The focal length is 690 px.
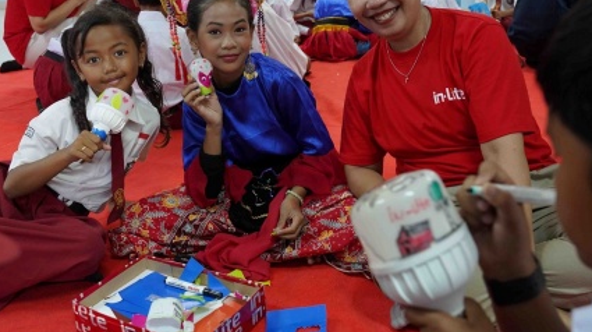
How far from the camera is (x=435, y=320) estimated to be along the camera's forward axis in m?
0.78

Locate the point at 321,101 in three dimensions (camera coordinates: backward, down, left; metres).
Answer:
(-4.02, -0.38, -0.15)

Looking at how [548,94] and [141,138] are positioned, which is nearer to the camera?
[548,94]

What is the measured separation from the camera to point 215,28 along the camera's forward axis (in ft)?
6.97

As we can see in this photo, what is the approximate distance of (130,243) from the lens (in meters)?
2.16

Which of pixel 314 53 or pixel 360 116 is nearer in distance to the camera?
pixel 360 116

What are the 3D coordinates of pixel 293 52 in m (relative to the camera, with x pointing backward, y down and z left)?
(-4.15, -0.69, 0.02)

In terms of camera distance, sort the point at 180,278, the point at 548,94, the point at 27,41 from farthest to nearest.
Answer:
the point at 27,41, the point at 180,278, the point at 548,94

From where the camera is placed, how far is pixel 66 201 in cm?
208

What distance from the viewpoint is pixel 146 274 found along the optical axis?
1.93 m

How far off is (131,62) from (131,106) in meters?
0.18

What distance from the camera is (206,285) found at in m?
1.87

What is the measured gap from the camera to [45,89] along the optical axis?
329 cm

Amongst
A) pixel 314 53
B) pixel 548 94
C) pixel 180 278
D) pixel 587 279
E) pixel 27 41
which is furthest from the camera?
pixel 314 53

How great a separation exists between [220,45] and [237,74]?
0.11 m

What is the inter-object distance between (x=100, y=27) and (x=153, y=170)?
1.04 metres

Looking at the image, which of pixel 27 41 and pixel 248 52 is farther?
pixel 27 41

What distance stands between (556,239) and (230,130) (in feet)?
3.33

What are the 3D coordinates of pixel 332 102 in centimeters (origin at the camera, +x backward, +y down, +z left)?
(-398, -37, -21)

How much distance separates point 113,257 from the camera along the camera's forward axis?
221 cm

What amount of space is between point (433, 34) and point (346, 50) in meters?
3.41

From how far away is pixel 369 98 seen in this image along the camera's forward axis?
1.84 meters

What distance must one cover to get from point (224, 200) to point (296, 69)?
2136 millimetres
